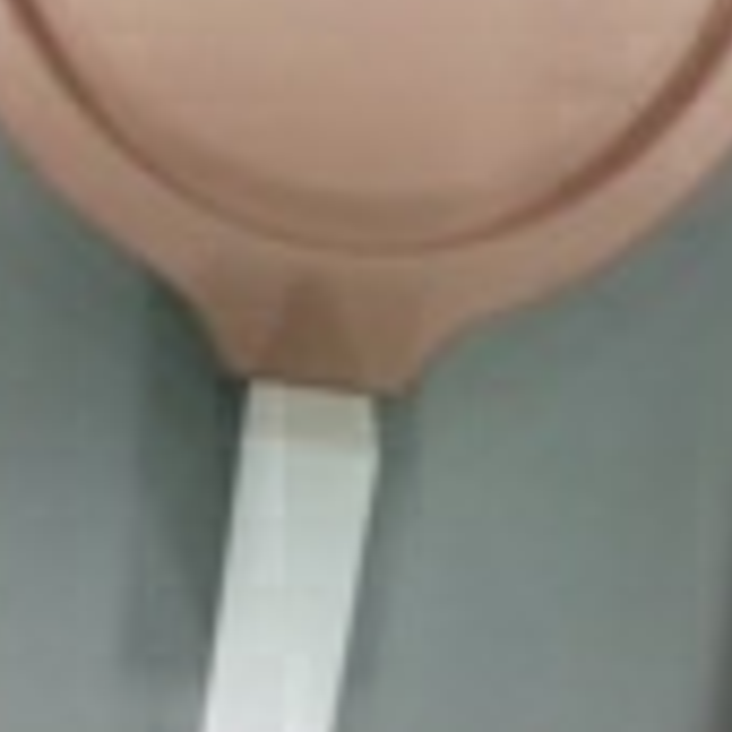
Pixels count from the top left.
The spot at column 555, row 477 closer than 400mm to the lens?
Yep
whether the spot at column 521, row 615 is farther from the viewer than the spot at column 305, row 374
Yep
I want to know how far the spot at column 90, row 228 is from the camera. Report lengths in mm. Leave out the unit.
218
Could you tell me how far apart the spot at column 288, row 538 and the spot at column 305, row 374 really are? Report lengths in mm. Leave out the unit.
31
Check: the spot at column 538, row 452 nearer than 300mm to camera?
Yep
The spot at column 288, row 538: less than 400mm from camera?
Yep
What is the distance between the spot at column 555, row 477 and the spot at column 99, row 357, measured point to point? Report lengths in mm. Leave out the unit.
82
